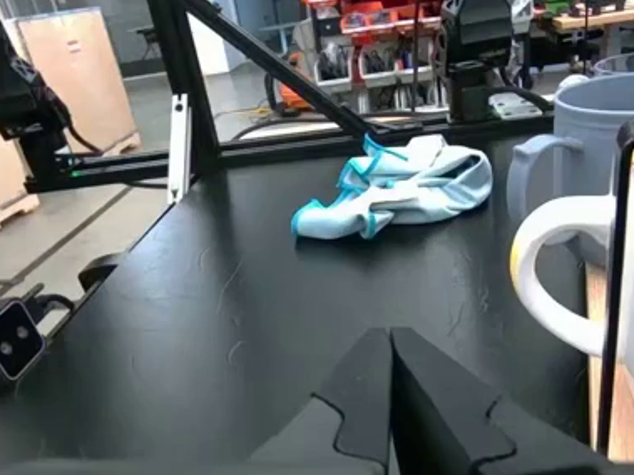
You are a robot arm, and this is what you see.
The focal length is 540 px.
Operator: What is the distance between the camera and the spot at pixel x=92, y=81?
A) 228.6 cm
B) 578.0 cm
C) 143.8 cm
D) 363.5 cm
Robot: D)
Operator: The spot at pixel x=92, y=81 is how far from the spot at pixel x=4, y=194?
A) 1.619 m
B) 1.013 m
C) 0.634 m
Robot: B)
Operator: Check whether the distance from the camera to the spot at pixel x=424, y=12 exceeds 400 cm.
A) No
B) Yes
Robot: A)
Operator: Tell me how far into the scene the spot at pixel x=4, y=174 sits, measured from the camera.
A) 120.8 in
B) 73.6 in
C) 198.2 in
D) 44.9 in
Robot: A)
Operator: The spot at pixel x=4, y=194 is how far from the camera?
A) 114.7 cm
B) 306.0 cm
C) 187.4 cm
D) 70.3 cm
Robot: B)
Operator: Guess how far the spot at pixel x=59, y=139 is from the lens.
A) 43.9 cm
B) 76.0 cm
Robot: B)
